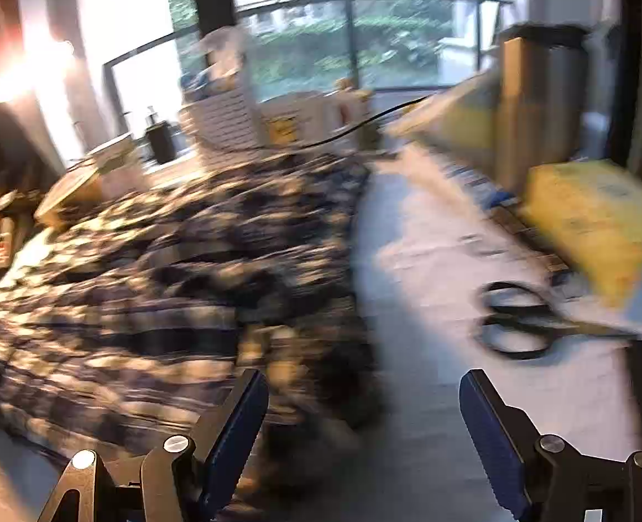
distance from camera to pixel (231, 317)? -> 18.6 centimeters
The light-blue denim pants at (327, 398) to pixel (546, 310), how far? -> I can't spot any light-blue denim pants.
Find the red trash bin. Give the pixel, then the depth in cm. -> I can't tell, because I don't see any red trash bin.
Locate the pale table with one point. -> (423, 252)
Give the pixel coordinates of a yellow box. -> (600, 225)
